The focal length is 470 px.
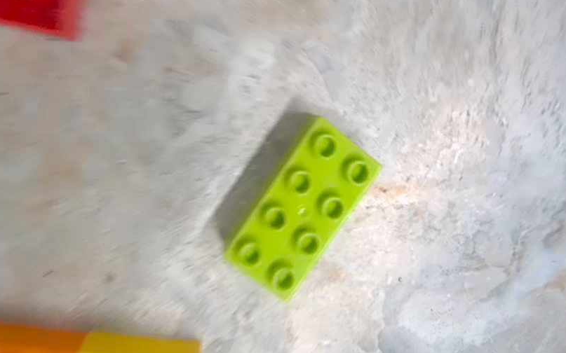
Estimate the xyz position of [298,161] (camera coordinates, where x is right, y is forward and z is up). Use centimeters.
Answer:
(0.6, 18.9, 0.6)

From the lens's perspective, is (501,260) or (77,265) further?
(501,260)

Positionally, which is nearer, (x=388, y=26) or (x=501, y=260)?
(x=388, y=26)

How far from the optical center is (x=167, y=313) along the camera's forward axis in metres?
0.197

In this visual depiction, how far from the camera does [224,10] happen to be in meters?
0.179

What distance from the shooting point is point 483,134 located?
20.2cm

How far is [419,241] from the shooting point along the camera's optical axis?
0.205 metres

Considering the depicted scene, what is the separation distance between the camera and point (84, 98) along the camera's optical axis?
179 mm

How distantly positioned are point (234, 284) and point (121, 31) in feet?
0.345

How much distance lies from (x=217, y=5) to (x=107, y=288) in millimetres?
115

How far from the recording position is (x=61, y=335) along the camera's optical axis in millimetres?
190

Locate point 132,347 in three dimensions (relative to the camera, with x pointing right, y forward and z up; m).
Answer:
(-0.060, 0.191, -0.063)

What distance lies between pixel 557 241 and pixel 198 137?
0.536ft

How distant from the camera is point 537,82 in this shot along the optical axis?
201 mm

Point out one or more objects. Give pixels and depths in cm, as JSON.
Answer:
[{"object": "lime brick", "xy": [299, 206], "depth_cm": 19.2}]

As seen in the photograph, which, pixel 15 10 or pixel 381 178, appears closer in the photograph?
pixel 15 10

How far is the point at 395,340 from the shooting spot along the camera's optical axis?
0.211 meters

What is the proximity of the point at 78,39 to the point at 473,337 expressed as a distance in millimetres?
204
